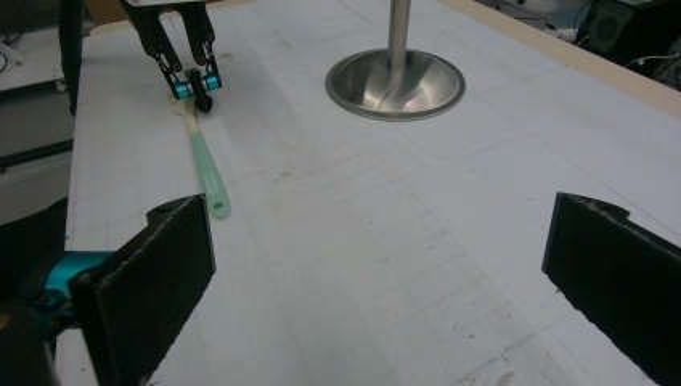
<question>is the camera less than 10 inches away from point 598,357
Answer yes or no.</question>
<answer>yes</answer>
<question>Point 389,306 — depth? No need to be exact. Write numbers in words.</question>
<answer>eight inches</answer>
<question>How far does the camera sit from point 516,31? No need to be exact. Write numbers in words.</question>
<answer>eighteen inches</answer>
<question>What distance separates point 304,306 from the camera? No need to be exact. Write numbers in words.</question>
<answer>eight inches</answer>
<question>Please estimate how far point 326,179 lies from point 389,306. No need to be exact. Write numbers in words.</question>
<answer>four inches</answer>
